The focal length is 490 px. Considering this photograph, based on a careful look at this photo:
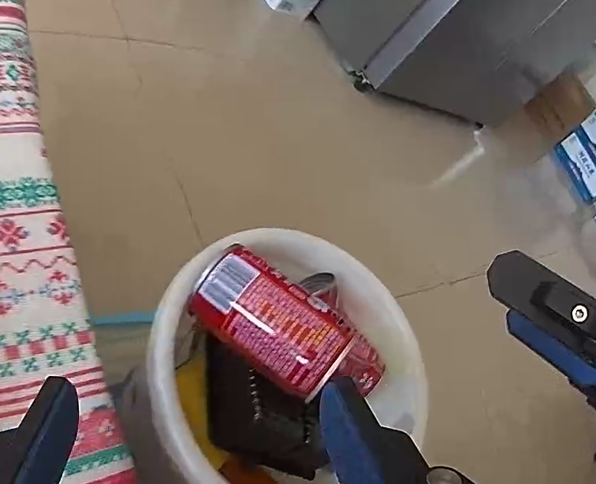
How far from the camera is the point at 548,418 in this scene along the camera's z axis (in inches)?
45.33

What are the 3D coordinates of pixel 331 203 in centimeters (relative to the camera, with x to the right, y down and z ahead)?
(6.7, -7.5, 95.8)

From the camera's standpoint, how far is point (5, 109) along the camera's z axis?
235 millimetres

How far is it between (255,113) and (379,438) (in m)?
0.930

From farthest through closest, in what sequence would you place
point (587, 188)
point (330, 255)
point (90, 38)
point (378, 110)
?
point (587, 188)
point (378, 110)
point (90, 38)
point (330, 255)

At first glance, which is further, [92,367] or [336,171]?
[336,171]

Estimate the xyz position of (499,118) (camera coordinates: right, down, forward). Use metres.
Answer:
(0.852, -0.505, 1.855)

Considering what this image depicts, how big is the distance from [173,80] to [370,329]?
0.702m

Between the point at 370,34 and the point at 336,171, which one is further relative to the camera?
the point at 370,34

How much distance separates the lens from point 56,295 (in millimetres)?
204

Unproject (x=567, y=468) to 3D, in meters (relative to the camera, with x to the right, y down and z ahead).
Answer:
(0.788, 0.604, 1.103)

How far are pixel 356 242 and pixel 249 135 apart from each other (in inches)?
11.47

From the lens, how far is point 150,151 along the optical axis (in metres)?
0.732

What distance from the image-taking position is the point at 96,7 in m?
0.853

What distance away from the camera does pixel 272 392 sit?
0.277m

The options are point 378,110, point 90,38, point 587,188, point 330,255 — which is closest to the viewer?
point 330,255

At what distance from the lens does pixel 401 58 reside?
1.228 m

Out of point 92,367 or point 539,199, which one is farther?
point 539,199

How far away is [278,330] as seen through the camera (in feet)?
0.861

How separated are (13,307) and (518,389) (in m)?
1.196

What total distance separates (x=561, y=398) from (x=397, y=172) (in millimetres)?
841

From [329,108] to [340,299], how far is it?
0.916 metres

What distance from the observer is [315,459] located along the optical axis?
28.4cm
